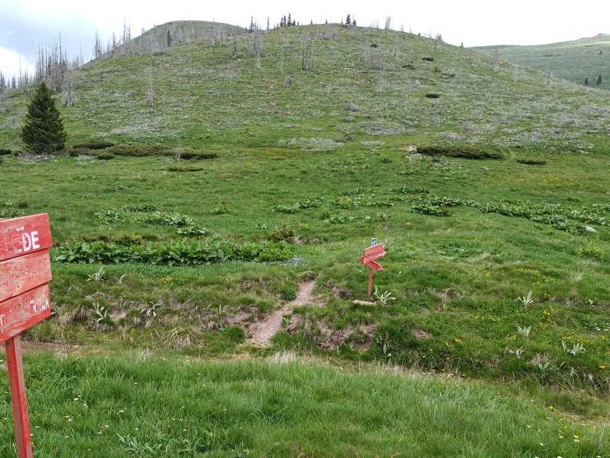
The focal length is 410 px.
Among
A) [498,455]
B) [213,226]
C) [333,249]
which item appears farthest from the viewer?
[213,226]

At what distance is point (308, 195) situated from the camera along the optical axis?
27.2m

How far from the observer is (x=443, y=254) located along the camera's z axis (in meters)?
15.1

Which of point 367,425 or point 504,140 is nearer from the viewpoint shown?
point 367,425

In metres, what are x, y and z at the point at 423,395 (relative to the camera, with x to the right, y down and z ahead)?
(1.77, 2.52, 6.30)

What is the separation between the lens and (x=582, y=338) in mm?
10220

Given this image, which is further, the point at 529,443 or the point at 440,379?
the point at 440,379

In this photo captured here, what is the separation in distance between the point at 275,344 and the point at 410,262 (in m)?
5.79

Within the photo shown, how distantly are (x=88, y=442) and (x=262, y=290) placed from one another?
8.09 metres

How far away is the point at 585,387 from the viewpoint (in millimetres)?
9170

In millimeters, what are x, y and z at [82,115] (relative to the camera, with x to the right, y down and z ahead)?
(-37080, -18961, 64531)

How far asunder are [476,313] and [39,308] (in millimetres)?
10338

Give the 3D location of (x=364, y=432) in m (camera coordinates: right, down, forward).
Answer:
(0.72, 2.50, 5.07)

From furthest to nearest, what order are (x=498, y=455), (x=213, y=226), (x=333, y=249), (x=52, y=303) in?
1. (x=213, y=226)
2. (x=333, y=249)
3. (x=52, y=303)
4. (x=498, y=455)

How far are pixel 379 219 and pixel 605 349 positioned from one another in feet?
39.0

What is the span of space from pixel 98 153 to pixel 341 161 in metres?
26.3

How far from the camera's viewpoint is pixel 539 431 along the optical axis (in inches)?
217

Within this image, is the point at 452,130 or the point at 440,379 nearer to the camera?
the point at 440,379

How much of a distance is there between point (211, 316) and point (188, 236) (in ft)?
24.4

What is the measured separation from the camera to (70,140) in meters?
49.2

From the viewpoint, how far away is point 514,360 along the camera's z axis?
968 cm

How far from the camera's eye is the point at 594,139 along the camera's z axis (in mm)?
49587

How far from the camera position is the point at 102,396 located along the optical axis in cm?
549
